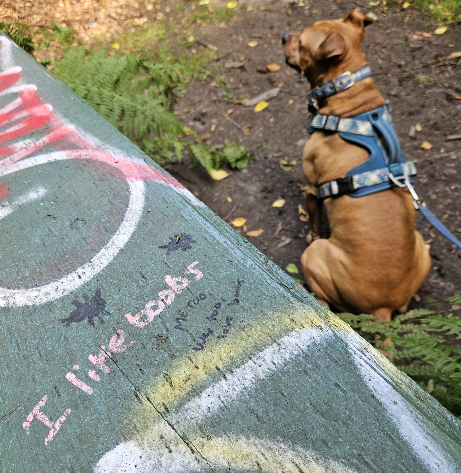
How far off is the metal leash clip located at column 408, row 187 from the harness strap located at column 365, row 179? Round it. roughly 7 cm
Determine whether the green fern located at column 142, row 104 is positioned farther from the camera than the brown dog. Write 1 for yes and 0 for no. 1
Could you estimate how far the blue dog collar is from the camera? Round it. roughly 85 cm
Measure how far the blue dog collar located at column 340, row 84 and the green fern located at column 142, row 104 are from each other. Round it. roughly 37 cm
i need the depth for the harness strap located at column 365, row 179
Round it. roughly 76 cm
